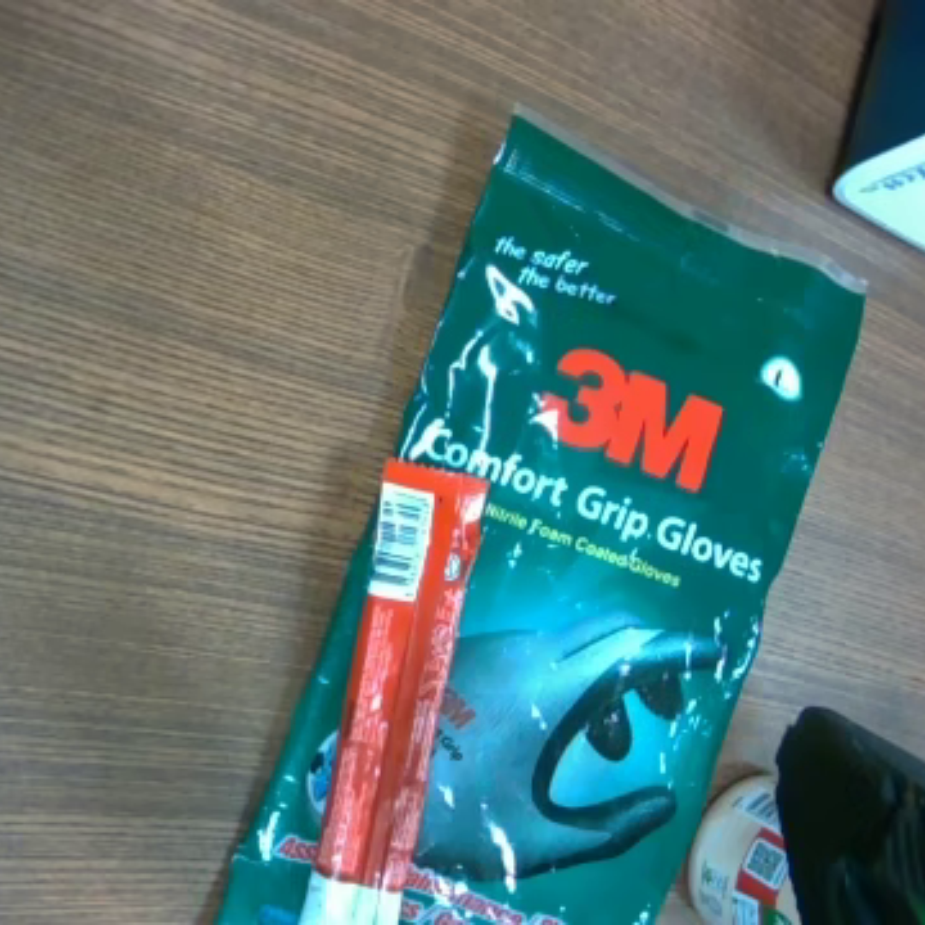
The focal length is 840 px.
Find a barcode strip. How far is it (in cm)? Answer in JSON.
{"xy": [407, 504], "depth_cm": 24.3}
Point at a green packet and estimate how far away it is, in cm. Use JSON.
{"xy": [635, 371], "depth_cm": 25.9}
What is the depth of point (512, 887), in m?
0.256
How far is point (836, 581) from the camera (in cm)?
34.2
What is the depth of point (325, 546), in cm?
25.4
